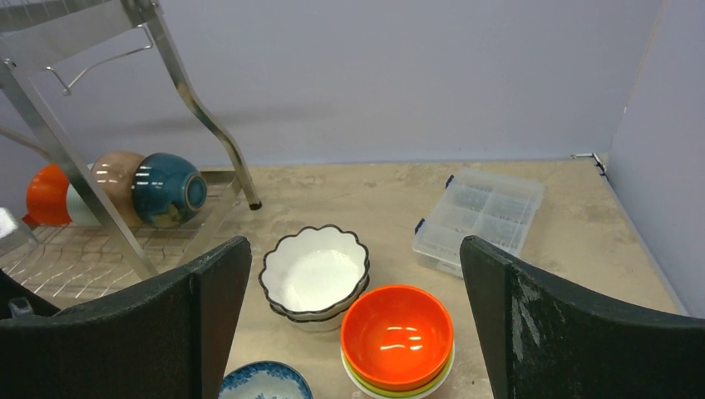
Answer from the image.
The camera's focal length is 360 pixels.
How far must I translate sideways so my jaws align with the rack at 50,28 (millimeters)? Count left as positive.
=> 262
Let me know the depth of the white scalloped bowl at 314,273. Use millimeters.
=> 497
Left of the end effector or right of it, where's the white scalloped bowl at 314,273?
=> left
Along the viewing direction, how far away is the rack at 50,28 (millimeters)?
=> 305
